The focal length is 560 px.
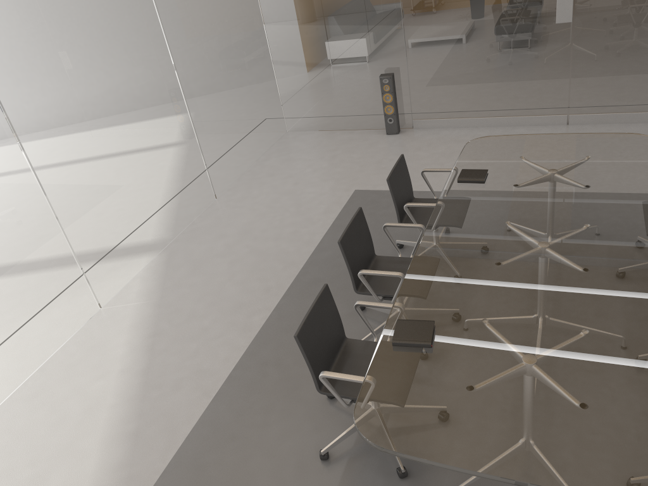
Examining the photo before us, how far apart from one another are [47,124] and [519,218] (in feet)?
11.0

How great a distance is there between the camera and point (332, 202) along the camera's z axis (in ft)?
18.1

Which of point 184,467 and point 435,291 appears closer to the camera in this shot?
point 435,291

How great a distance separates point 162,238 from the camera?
17.4 feet

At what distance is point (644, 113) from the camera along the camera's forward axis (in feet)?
18.8

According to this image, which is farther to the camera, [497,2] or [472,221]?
[497,2]

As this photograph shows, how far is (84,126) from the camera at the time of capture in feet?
14.4

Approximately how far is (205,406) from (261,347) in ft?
1.85

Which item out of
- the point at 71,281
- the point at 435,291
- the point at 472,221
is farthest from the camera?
the point at 71,281

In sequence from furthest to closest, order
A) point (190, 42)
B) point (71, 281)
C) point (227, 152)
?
point (227, 152) > point (190, 42) > point (71, 281)

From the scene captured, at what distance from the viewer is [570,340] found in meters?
2.45

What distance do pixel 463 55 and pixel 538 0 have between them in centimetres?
89

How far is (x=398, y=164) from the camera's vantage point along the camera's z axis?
4.14 metres

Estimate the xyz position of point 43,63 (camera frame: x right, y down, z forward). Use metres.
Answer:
(-2.01, -1.29, 4.03)

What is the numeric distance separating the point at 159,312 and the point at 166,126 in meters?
1.83

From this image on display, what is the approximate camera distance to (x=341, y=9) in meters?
6.32

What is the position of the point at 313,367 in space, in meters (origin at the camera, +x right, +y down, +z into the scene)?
(-0.05, 0.62, 2.79)

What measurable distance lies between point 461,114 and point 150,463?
4970mm

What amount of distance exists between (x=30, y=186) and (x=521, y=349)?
11.2 ft

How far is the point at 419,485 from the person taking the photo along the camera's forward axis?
2789 mm

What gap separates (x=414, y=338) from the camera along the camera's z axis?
259cm

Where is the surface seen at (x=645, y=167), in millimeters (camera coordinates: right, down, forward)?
(2061, -484, 3595)

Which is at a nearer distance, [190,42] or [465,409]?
[465,409]
